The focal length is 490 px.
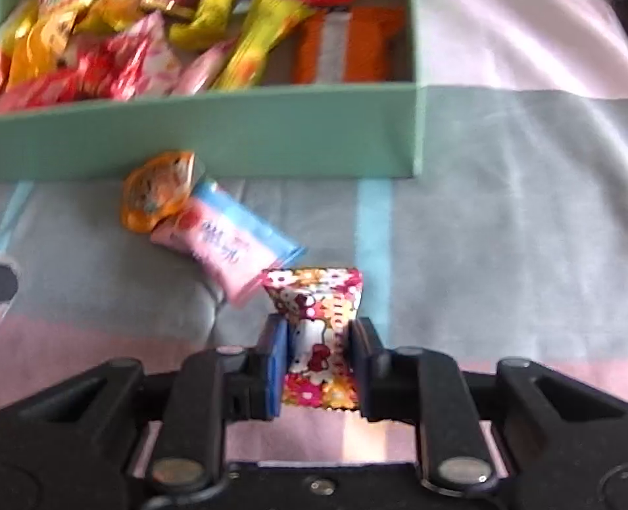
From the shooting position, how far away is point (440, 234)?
0.695ft

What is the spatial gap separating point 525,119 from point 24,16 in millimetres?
410

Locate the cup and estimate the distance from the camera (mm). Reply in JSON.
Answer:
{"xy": [156, 187], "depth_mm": 222}

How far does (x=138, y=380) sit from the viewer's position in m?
0.089

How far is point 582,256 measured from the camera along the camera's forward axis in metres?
0.197

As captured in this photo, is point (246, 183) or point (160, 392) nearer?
point (160, 392)

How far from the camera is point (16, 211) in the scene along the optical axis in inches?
10.01

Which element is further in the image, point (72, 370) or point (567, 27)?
point (567, 27)

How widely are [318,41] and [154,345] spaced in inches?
7.03

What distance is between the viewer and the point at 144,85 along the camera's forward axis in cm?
27.3

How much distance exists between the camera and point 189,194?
0.221 metres

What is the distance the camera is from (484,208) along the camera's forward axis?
0.706 feet

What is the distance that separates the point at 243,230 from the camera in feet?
0.696

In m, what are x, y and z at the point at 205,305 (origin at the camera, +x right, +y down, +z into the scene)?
(-0.047, 0.023, 0.209)

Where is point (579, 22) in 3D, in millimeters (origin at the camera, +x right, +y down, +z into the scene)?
(180, -153, 268)

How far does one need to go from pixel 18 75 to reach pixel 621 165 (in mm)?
415

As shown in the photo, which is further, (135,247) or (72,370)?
(135,247)

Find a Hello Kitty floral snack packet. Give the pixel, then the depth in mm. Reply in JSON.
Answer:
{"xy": [316, 336], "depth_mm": 143}

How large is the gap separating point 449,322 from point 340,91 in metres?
0.102
